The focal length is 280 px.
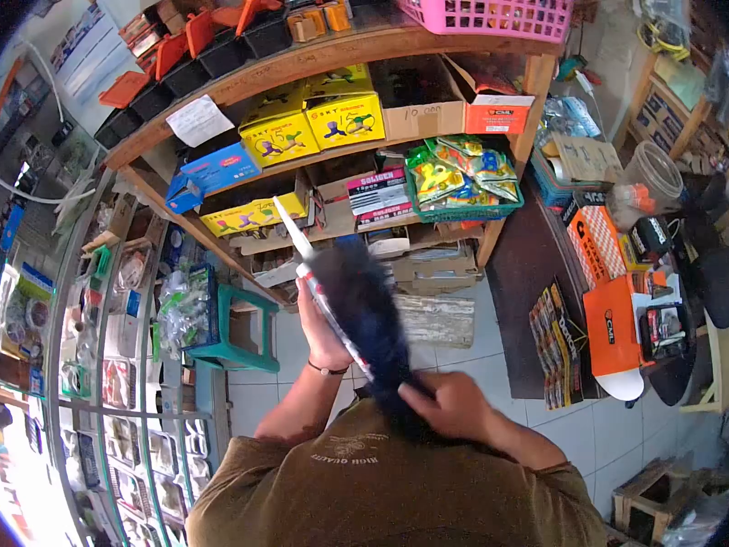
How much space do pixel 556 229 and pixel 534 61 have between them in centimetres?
43.6

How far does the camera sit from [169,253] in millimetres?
1224

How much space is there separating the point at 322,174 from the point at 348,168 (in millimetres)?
109

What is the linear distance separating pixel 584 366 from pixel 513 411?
83.0 centimetres

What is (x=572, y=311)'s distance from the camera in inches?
22.73

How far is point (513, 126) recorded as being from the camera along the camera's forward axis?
520 millimetres

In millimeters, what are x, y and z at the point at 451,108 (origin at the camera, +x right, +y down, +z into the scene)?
(186, -355, 507)

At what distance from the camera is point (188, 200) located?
2.054 ft

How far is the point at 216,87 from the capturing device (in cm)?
35.8

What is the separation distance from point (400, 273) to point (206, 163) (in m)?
0.883

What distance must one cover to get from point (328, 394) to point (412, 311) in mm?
836

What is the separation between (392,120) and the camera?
537mm

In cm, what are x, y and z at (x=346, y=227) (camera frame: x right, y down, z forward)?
(-5.4, -13.7, 83.2)

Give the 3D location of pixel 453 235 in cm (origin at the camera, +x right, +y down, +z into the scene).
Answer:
(34.9, -14.9, 105.2)

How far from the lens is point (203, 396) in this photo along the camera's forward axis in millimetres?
1145

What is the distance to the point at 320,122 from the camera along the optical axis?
0.534 m

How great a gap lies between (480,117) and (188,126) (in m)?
0.608

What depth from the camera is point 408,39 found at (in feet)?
1.094
